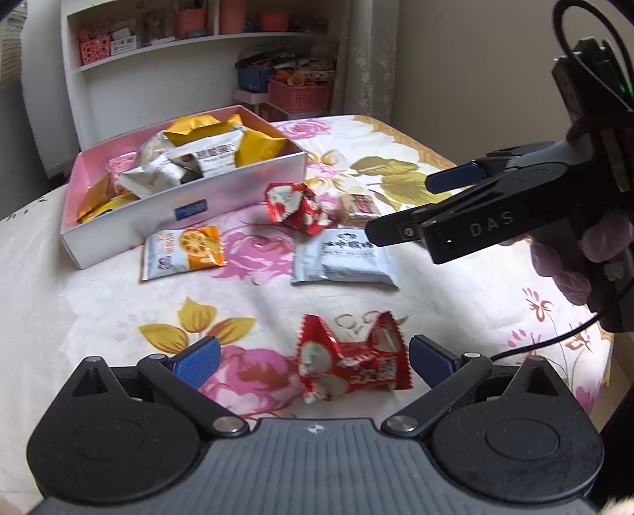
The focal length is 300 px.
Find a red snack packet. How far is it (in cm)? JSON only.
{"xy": [293, 204], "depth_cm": 25.2}
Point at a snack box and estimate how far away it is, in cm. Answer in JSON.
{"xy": [91, 242], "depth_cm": 20.6}
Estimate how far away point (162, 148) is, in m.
0.268
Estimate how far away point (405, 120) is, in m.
0.956
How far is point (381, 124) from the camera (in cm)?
51.2
